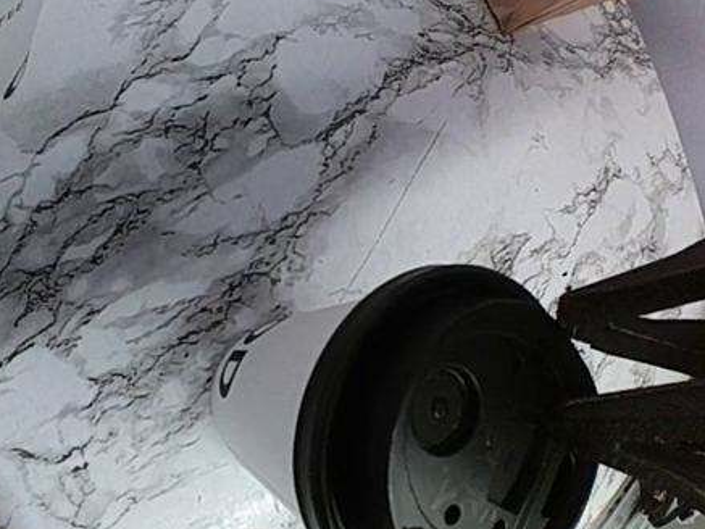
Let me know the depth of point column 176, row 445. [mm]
Roughly 194 mm.
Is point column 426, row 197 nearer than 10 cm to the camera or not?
no
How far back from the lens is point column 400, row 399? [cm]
The depth is 10.6 cm.
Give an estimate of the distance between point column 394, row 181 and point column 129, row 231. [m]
Estimated: 0.129 m.
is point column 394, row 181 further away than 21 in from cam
no
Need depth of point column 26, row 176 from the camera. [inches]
6.8 in from the camera.
